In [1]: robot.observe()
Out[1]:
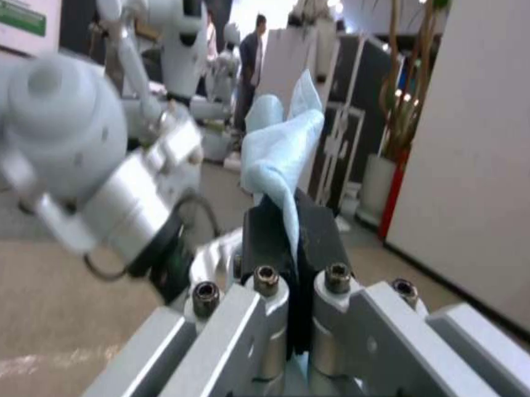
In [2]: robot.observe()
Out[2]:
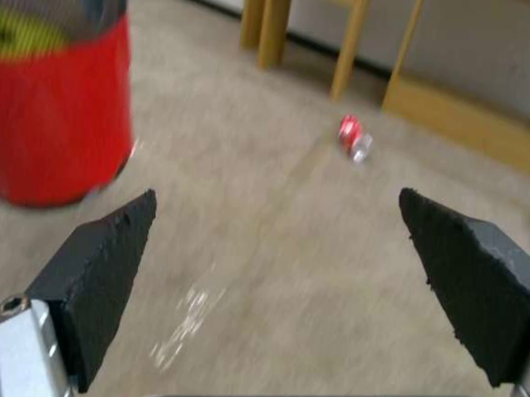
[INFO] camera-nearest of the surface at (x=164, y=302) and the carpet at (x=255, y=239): The surface at (x=164, y=302)
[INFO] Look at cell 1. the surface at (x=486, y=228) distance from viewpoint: 1.86 m
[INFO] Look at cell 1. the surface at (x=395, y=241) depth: 2.34 m
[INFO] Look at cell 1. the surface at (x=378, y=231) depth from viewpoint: 2.65 m
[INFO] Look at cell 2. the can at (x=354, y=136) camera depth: 0.88 m
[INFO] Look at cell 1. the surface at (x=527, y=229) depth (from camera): 1.70 m
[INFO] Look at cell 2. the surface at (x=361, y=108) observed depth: 1.20 m
